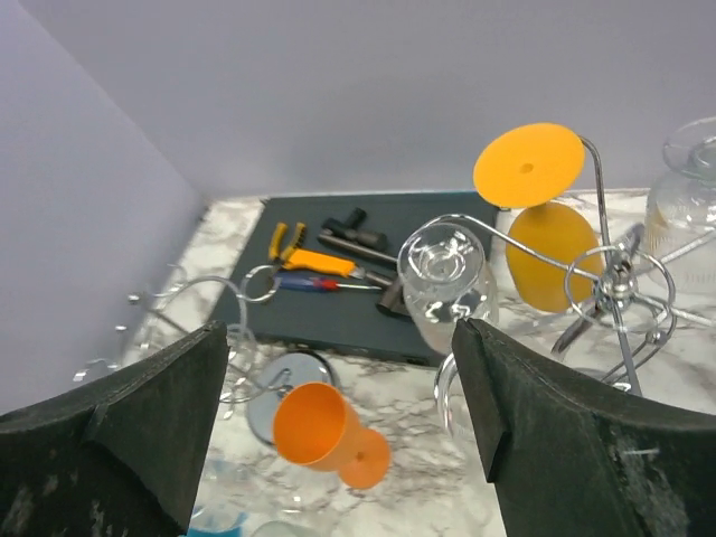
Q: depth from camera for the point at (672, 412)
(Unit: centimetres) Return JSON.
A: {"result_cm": 7.0}
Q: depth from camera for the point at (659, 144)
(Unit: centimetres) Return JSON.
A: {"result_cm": 59.4}
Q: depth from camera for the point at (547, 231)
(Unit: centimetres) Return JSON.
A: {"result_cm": 34.8}
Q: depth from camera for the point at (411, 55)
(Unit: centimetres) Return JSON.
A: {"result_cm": 59.5}
